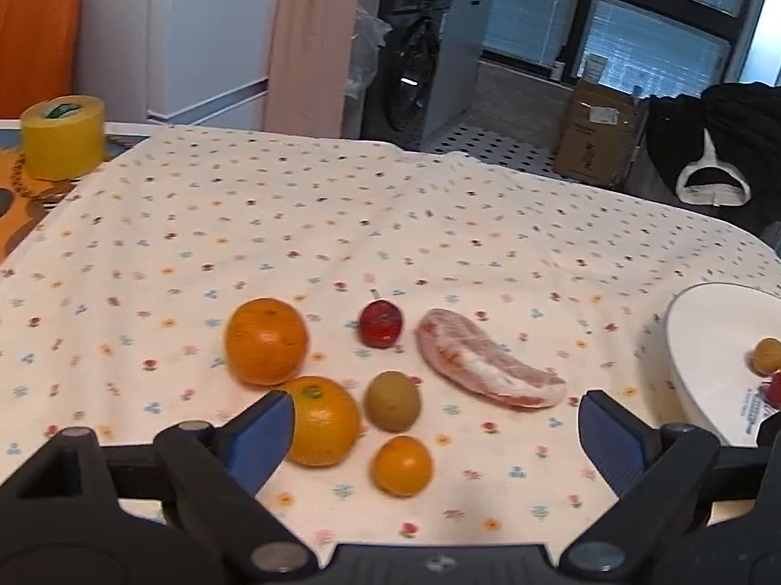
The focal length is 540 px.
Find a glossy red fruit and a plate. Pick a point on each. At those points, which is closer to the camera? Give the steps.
Glossy red fruit: pixel (381, 321), depth ~ 28.8 cm
Plate: pixel (717, 324), depth ~ 34.1 cm
Compare the depths: 28.8 < 34.1
Closer to the camera: glossy red fruit
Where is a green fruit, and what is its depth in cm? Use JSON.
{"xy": [393, 396], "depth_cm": 24.3}
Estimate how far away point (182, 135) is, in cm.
46.6
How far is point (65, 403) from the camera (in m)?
0.20
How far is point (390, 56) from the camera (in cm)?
163.4
